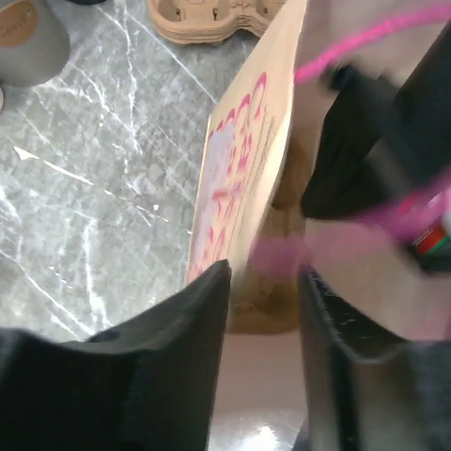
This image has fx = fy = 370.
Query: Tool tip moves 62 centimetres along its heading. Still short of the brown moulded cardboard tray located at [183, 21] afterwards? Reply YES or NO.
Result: NO
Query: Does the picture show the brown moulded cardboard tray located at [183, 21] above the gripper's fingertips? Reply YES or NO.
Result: YES
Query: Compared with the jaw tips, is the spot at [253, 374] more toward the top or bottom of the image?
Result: bottom
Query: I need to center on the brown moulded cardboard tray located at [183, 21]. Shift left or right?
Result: left
